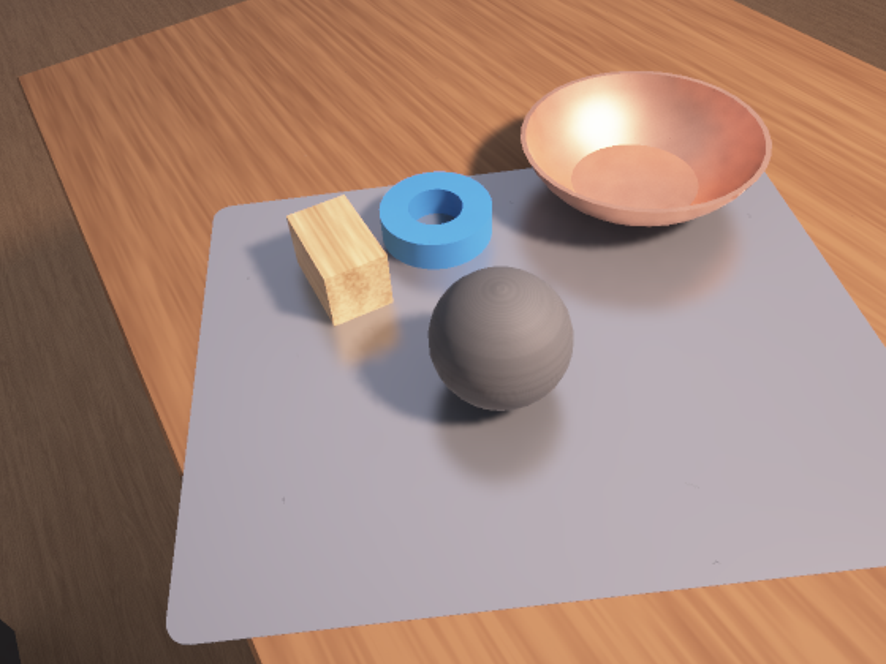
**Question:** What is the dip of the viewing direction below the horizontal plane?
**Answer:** 49 degrees

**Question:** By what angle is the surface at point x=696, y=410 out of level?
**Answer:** 0 degrees

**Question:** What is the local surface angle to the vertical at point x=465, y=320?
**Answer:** 54 degrees

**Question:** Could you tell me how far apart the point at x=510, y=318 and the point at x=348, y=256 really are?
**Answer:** 10.8 centimeters

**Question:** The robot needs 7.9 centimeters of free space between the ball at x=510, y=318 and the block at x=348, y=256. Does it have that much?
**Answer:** no

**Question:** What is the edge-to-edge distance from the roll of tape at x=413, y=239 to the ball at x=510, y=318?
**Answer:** 5.3 centimeters

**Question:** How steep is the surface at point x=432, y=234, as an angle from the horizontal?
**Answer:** 0 degrees

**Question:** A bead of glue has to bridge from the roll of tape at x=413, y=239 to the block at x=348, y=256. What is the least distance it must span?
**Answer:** 1.5 centimeters

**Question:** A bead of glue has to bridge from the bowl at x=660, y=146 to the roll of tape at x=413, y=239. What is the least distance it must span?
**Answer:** 2.9 centimeters

